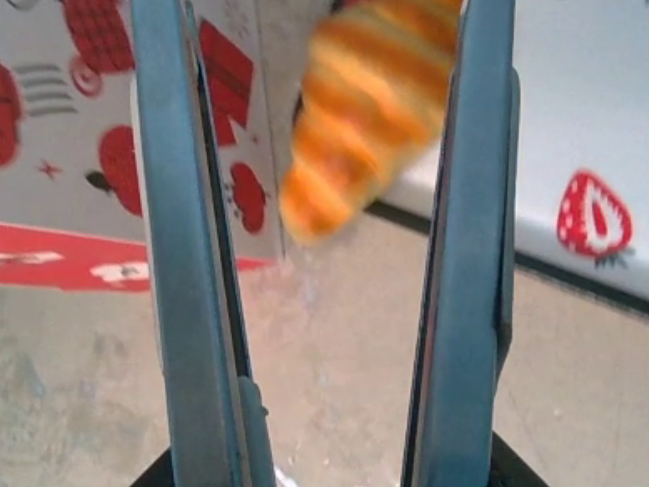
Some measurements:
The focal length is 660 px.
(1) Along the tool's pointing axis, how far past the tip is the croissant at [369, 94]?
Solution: Around 8.4 in
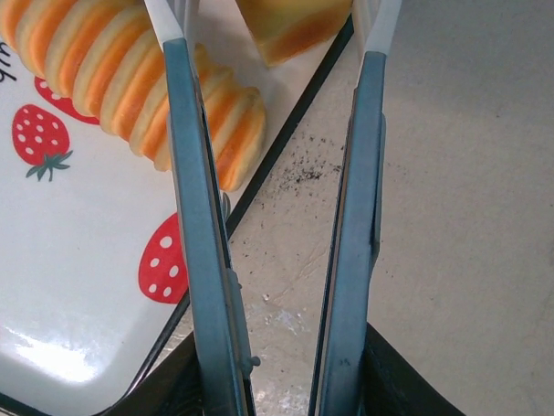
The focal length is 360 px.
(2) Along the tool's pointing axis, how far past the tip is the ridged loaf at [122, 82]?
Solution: Around 4.4 in
